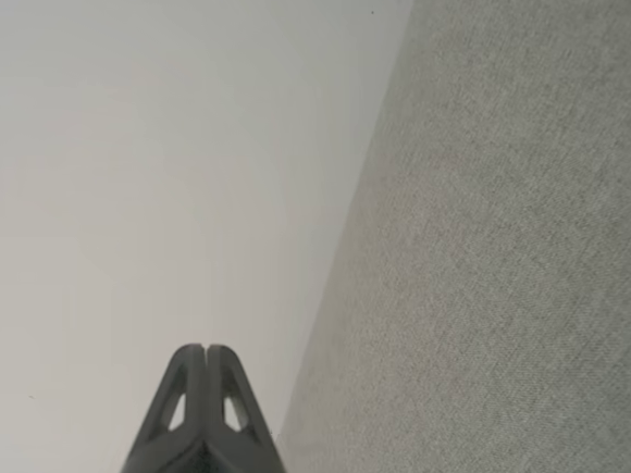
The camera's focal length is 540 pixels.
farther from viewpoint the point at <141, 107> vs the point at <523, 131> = point at <141, 107>
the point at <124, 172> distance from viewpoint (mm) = 579
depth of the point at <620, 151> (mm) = 175
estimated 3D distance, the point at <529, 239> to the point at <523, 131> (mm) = 40
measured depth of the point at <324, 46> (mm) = 579
